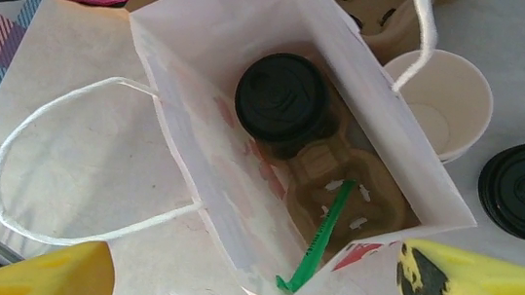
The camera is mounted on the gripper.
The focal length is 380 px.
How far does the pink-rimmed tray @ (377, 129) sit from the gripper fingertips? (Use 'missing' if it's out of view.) missing
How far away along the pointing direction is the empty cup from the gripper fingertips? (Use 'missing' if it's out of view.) 26.2cm
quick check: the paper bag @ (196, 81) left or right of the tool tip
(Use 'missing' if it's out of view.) Left
